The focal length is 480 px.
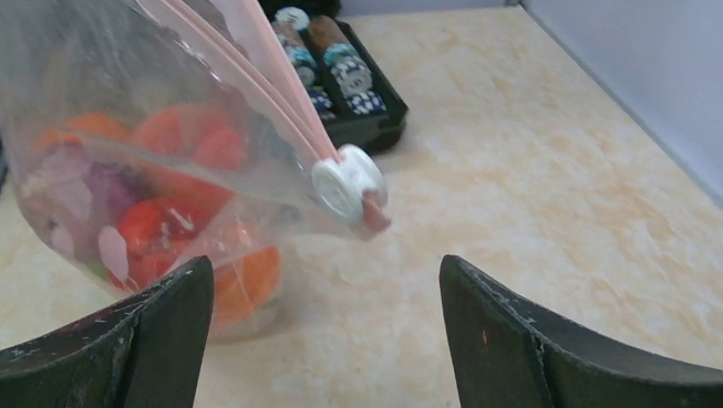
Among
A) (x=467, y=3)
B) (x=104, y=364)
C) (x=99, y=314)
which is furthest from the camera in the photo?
(x=467, y=3)

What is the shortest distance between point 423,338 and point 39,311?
12.00 inches

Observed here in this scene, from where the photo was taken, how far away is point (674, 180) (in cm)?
52.1

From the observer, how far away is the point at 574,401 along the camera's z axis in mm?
70

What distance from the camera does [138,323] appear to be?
0.300ft

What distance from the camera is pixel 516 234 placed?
45.4 cm

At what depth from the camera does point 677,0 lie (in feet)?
1.817

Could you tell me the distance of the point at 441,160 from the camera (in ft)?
1.700

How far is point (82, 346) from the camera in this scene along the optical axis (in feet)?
0.257

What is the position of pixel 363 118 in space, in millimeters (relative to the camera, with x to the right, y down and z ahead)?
(2, -84, 472)

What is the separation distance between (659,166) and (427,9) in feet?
1.487

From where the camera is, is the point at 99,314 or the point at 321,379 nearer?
the point at 99,314

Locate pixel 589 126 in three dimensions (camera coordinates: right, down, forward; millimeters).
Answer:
(269, -92, 576)

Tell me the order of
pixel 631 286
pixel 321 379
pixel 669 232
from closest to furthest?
pixel 321 379
pixel 631 286
pixel 669 232

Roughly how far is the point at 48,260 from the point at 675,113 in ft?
2.232

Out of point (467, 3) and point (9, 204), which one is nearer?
point (9, 204)

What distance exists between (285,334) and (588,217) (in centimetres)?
31.3

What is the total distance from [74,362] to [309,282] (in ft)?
1.097

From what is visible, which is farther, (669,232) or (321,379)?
(669,232)

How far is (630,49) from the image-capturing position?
2.059 ft

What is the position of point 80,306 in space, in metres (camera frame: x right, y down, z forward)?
(-0.226, 0.082, 0.371)

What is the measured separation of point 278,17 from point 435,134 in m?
0.242

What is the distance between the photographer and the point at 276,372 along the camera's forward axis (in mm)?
348
